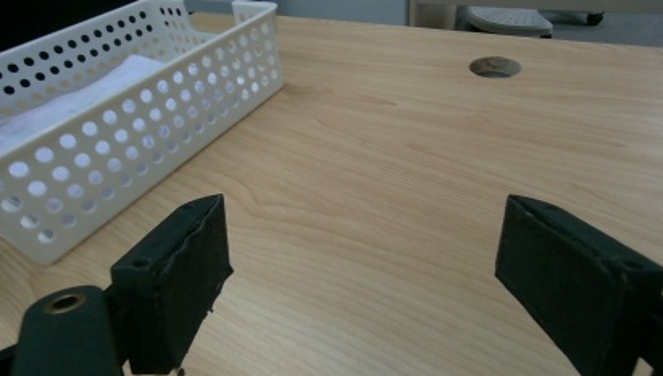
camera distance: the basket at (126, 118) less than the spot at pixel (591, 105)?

yes

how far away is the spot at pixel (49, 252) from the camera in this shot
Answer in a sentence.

Relative to the camera, the spot at pixel (49, 252) sits at a depth of 9.1 inches.

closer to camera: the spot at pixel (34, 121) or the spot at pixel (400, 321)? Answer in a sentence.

Between the spot at pixel (400, 321) and the spot at pixel (34, 121), the nearer to the camera turns out to be the spot at pixel (400, 321).

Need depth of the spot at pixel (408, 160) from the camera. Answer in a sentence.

The spot at pixel (408, 160) has a depth from the camera of 10.6 inches.

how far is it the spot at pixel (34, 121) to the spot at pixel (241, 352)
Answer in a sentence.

The distance from the spot at pixel (34, 121) to the spot at pixel (241, 352) is 12.6 inches.

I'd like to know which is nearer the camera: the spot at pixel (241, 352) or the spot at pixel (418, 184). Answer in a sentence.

From the camera's viewpoint, the closer of the spot at pixel (241, 352) and the spot at pixel (418, 184) is the spot at pixel (241, 352).

